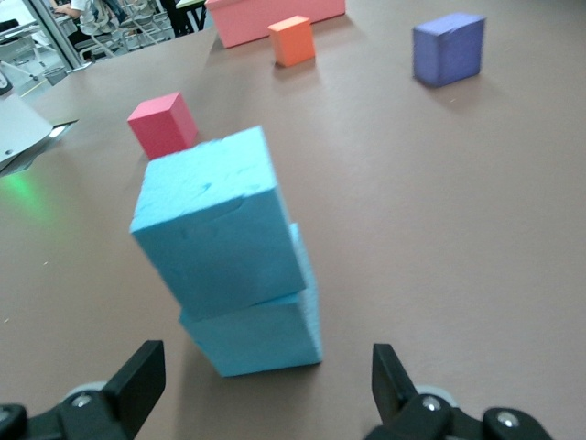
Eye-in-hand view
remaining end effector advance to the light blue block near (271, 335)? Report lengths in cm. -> 2.7 cm
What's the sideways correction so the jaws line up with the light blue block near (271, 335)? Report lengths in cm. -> 0.2 cm left
